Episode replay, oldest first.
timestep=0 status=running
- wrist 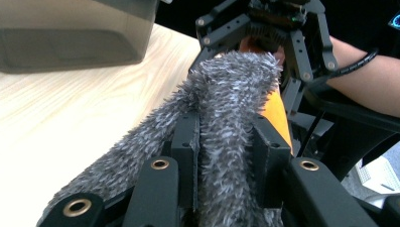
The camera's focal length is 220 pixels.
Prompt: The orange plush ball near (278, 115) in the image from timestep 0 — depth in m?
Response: 0.127 m

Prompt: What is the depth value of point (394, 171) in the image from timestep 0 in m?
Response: 1.441 m

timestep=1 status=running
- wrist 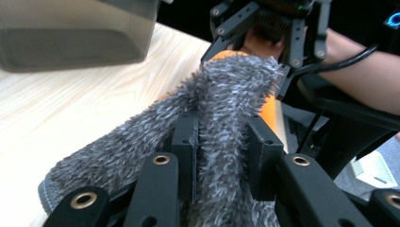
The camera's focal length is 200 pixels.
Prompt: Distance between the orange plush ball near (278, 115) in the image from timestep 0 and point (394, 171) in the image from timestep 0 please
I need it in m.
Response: 1.856 m

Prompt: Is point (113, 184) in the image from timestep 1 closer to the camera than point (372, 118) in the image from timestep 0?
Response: yes

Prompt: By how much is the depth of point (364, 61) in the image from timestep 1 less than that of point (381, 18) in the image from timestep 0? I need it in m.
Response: 0.689 m

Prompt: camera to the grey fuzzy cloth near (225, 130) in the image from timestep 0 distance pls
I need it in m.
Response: 0.090 m

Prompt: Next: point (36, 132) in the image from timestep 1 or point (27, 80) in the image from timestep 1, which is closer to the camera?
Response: point (36, 132) in the image from timestep 1

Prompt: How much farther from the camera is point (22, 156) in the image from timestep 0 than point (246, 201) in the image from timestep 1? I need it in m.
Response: 0.108 m

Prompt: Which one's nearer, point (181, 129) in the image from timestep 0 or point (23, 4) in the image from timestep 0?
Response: point (181, 129) in the image from timestep 0

